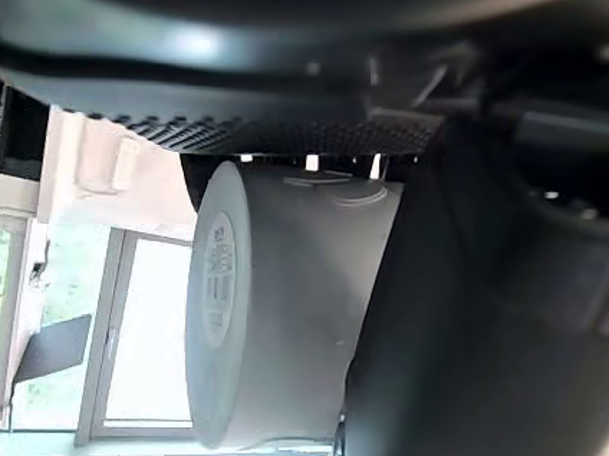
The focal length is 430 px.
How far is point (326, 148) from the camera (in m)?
0.083
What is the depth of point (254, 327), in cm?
7.4
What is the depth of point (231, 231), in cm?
8.6
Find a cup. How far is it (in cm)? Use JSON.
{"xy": [280, 319], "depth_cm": 7.5}
